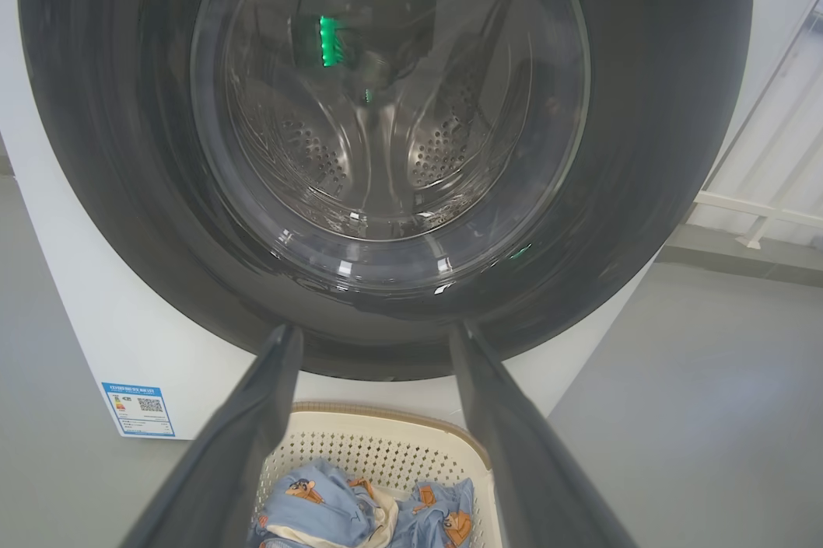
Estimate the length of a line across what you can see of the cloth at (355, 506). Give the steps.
Physical size ≈ 23.0 cm
Endpoints: (264, 506), (472, 506)
Size in the image = 472 - 264 = 208 px
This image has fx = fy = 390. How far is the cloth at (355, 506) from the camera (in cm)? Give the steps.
Distance from the camera = focal length * physical size / size in the image = 390 * 23.0 / 208 = 43.1 cm
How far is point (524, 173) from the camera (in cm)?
33.9
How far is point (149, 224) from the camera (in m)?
0.304
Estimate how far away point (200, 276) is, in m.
0.332
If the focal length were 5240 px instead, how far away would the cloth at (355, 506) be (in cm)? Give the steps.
Distance from the camera = focal length * physical size / size in the image = 5240 * 23.0 / 208 = 579.4 cm
